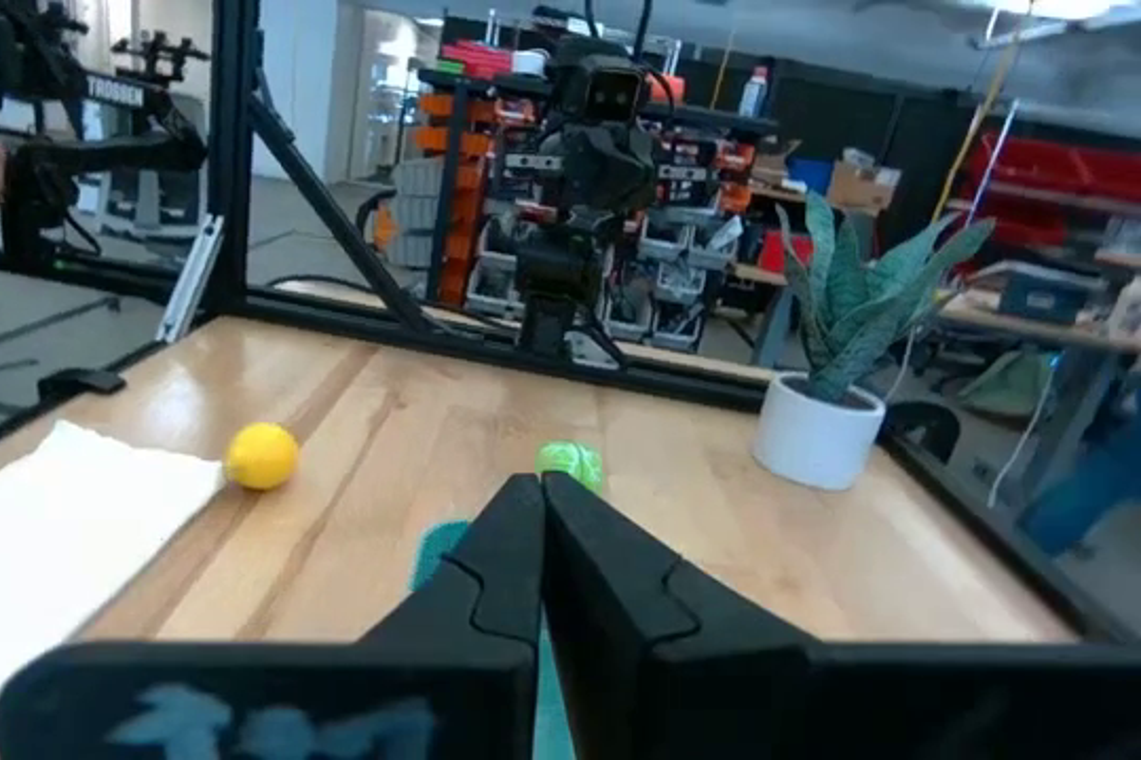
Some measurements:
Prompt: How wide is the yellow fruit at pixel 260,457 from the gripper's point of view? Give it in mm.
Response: Maybe 43 mm.

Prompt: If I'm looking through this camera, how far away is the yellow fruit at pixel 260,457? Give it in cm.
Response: 40.1 cm from the camera.

